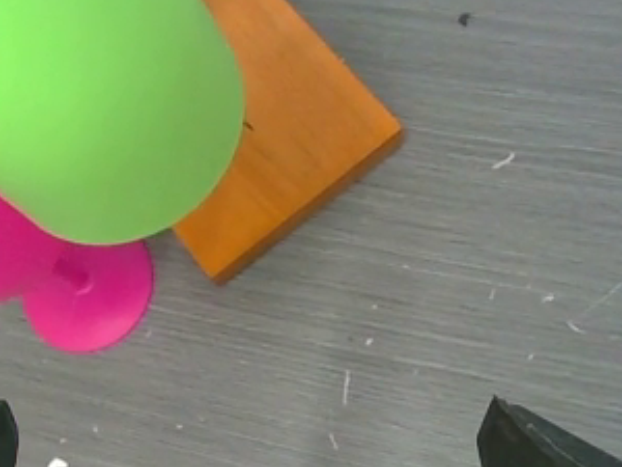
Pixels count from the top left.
Prompt: Which is closer: pixel (102, 59), pixel (492, 23)?
Response: Pixel (102, 59)

Prompt: Could you work out the distance between pixel (461, 194) and pixel (102, 59)?
Response: 0.263 m

Prompt: Estimate how far from the lens pixel (492, 258) is.
Response: 0.402 m

Prompt: How much is the distance from pixel (494, 266) to pixel (185, 463)?
Response: 0.179 m

Prompt: Quick one: depth of pixel (189, 299)?
Response: 0.418 m

